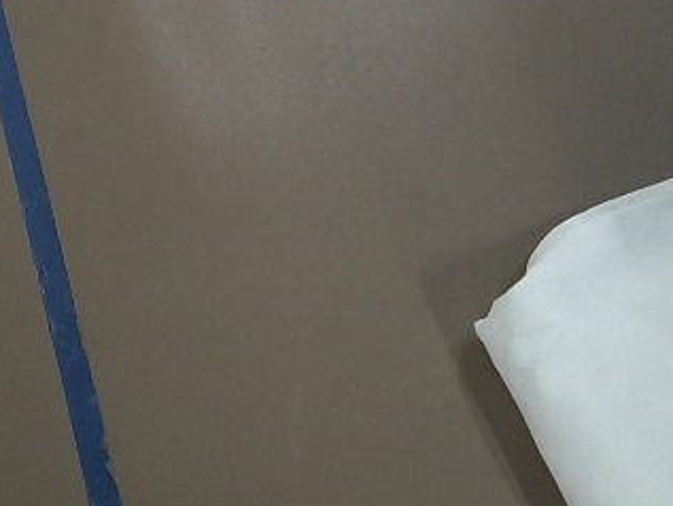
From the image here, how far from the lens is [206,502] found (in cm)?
32.2

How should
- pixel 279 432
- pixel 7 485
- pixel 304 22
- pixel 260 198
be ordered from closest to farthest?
pixel 7 485
pixel 279 432
pixel 260 198
pixel 304 22

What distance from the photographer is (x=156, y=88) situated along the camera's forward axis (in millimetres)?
365

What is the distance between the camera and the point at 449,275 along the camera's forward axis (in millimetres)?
368

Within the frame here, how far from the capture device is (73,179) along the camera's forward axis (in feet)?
1.138

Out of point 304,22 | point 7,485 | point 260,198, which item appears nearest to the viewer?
point 7,485

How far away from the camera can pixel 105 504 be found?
1.031 ft

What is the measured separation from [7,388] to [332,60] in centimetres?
17.4

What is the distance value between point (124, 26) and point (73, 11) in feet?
0.065

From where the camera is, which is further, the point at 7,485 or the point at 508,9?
the point at 508,9

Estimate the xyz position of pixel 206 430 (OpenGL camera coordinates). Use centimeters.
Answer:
(-4.4, -6.0, -33.0)

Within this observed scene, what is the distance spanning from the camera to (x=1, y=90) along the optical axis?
351mm

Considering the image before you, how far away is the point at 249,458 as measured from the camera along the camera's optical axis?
12.99 inches

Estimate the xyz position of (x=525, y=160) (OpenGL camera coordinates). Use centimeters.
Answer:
(7.3, 3.6, -39.2)

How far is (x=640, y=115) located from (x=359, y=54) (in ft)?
0.385

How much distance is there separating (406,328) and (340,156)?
0.228ft

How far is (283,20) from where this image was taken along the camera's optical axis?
387 mm

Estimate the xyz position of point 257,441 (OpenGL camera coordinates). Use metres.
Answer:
(-0.027, -0.063, -0.332)

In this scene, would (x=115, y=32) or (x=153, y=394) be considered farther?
(x=115, y=32)

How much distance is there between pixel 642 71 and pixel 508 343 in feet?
0.452

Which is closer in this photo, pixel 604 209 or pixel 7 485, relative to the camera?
pixel 7 485

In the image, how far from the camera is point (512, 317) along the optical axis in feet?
1.194

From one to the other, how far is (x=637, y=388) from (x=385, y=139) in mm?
130
